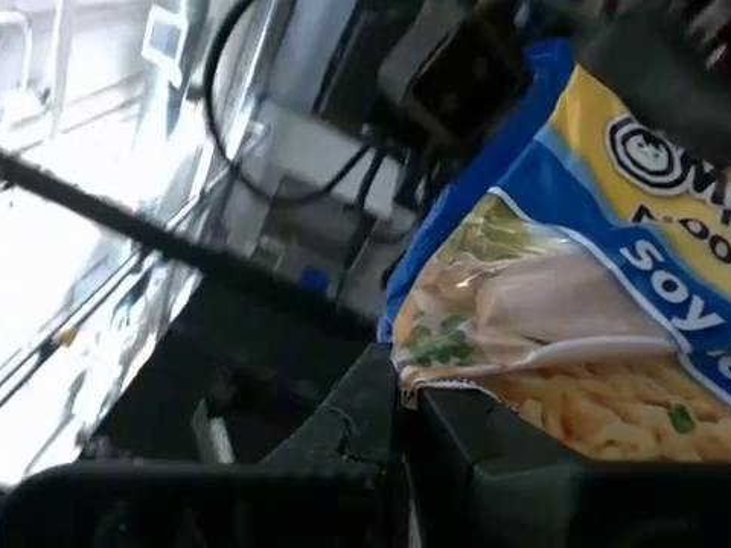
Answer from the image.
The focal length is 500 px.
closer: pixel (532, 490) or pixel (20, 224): Pixel (532, 490)
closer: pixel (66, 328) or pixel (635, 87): Pixel (635, 87)
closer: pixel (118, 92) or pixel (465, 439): Pixel (465, 439)
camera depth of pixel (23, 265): 3.2 m
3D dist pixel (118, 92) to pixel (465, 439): 4.1 m
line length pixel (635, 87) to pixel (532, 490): 0.2 m
